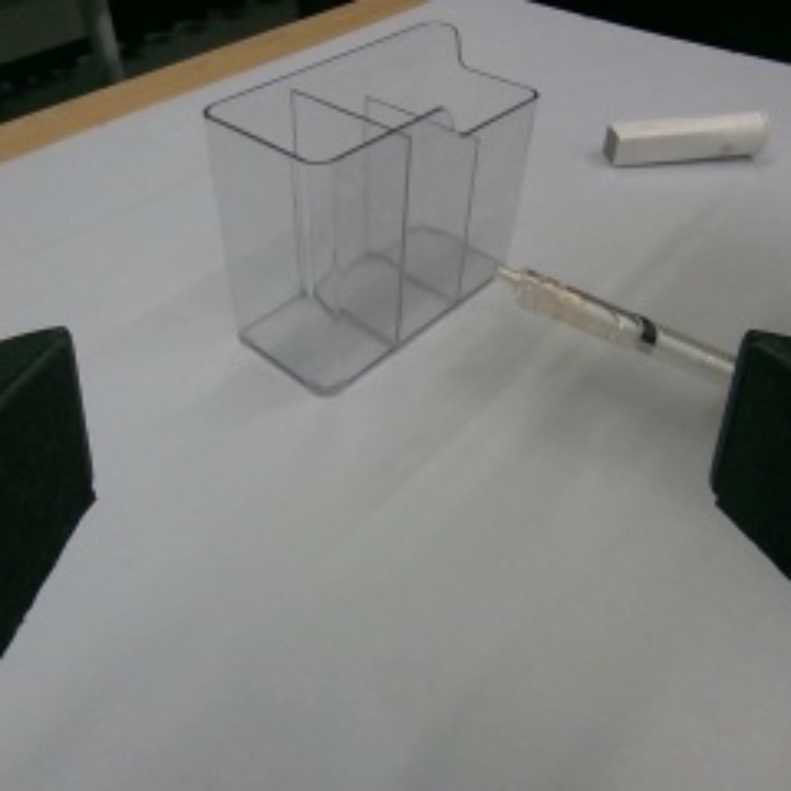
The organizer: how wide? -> About 13.2 cm across.
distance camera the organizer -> Estimated at 23.1 cm.
